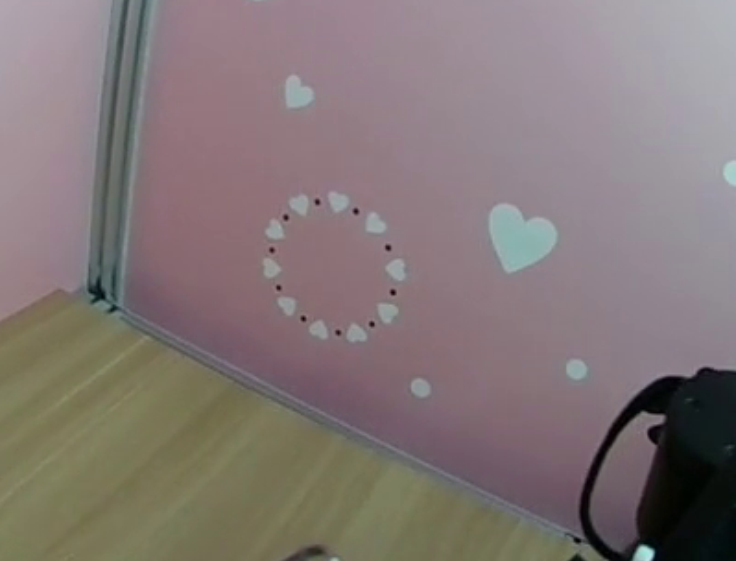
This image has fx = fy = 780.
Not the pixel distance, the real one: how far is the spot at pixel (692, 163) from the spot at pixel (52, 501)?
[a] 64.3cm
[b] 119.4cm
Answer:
[a]
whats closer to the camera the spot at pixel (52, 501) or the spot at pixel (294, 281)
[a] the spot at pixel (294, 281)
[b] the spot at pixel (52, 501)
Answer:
[b]
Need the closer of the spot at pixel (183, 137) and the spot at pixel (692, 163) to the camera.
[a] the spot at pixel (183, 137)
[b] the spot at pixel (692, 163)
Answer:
[b]
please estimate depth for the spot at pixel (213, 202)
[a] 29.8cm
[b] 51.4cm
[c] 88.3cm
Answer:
[c]
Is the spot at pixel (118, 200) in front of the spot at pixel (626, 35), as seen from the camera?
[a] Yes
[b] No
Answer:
[b]
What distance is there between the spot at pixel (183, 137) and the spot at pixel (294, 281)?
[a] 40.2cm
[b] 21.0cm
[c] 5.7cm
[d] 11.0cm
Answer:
[b]
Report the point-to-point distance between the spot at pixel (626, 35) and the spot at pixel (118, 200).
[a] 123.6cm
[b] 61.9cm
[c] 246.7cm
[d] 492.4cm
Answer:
[b]
